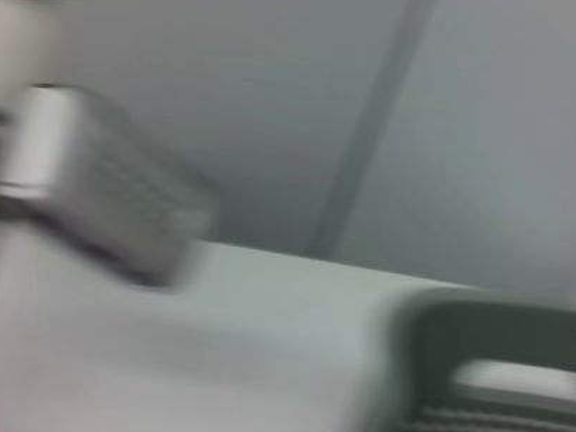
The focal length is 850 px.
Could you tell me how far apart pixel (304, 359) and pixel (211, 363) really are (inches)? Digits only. 2.7
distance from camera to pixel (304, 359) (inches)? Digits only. 23.8
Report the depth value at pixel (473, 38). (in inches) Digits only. 26.6
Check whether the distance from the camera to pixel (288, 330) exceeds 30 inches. nope
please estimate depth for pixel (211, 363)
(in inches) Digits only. 22.8
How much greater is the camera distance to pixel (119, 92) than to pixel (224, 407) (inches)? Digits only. 6.4
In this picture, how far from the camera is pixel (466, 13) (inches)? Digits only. 26.2
